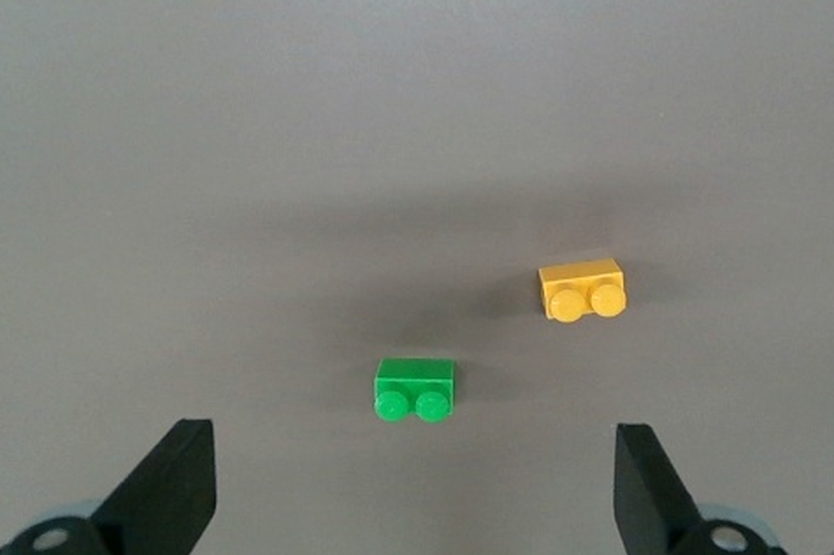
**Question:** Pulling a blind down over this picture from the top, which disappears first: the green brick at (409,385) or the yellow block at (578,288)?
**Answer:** the yellow block

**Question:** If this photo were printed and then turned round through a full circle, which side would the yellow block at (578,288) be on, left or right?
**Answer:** right

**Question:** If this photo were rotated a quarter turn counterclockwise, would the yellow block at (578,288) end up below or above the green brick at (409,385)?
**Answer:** above

